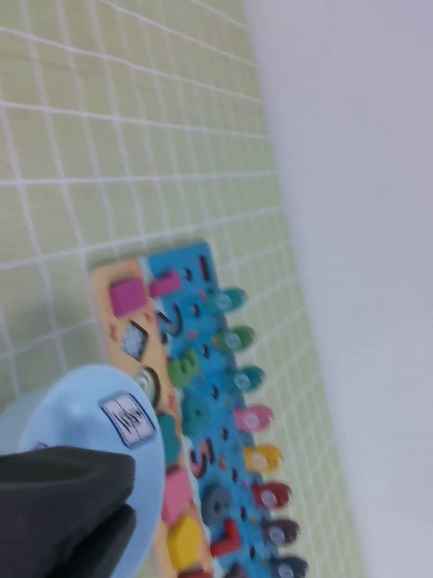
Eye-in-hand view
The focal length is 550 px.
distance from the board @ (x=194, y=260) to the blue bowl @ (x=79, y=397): 20.0 centimetres.
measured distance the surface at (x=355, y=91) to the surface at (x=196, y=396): 44.8 centimetres.
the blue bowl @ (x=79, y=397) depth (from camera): 33.3 centimetres.
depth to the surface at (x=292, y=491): 62.2 centimetres.
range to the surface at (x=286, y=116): 73.5 centimetres.
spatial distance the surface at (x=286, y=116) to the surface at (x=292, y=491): 47.2 centimetres.
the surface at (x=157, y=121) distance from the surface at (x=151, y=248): 12.4 centimetres.
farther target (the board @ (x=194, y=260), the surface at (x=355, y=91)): The surface at (x=355, y=91).
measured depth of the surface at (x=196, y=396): 46.3 centimetres.
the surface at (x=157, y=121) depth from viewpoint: 49.1 centimetres.
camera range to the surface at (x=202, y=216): 53.7 centimetres.
